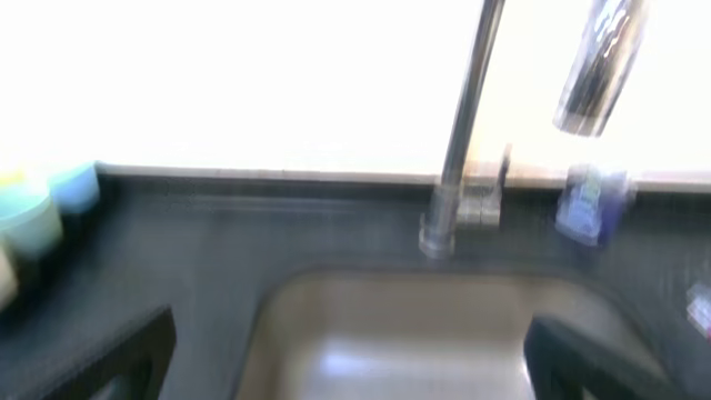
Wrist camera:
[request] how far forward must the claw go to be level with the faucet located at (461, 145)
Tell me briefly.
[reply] Around 0.339 m forward.
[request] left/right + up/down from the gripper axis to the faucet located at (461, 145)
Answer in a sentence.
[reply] Go 0.120 m right and 0.068 m down.
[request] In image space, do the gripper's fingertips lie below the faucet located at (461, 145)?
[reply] Yes.
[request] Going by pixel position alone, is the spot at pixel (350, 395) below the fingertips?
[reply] Yes.
